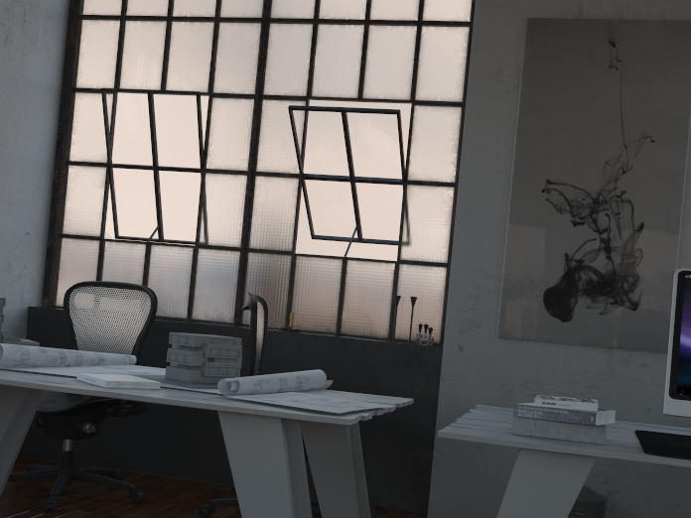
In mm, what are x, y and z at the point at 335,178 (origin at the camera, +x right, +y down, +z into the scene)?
(-58, -459, 5096)

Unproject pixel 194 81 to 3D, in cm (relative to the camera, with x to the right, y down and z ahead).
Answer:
(-90, -105, 539)

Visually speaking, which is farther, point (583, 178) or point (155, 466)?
point (155, 466)

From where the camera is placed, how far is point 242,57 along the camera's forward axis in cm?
532

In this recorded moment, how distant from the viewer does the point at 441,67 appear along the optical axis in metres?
5.02

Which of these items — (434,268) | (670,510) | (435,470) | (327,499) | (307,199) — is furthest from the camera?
(307,199)

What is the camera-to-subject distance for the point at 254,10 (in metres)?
5.33

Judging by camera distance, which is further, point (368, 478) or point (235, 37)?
point (235, 37)

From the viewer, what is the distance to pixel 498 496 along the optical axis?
4.40 m

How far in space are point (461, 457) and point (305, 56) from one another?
247 centimetres

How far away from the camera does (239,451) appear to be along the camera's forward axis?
2689mm

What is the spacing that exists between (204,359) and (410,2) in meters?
2.73

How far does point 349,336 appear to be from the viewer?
4964mm

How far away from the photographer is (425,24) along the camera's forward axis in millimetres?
5050

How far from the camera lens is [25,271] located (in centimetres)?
531

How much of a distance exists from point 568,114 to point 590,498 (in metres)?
1.91

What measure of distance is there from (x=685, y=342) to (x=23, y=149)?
156 inches

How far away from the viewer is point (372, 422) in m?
4.77

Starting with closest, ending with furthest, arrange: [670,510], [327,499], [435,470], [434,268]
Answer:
[327,499] < [670,510] < [435,470] < [434,268]

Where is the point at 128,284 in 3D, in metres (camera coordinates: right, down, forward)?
(-1.12, 0.13, 4.62)

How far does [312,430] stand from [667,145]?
2.31 meters

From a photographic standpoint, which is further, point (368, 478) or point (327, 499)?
point (368, 478)

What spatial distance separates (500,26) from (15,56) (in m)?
2.70
